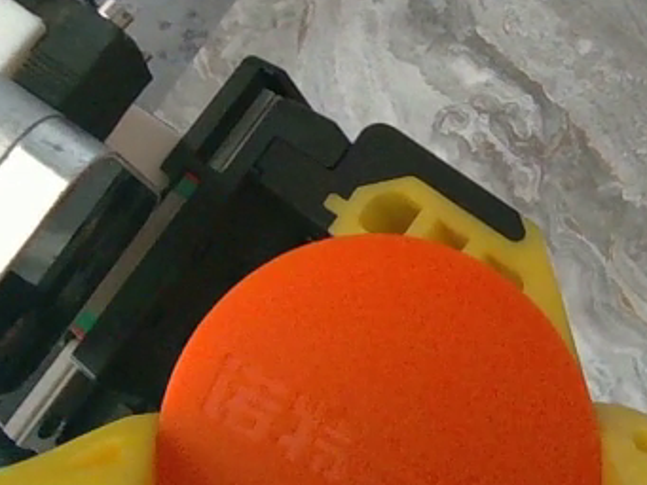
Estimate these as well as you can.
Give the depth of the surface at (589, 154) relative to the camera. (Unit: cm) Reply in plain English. The distance between the lens and the surface at (589, 154) is 41.9 centimetres.
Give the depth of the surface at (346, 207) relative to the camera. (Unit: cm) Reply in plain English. The distance between the lens and the surface at (346, 207) is 14.9 centimetres.
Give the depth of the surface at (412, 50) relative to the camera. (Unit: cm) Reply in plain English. The distance between the lens and the surface at (412, 50) is 53.4 centimetres.
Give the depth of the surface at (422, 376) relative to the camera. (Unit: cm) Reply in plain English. The distance between the lens and the surface at (422, 376) is 8.1 centimetres.
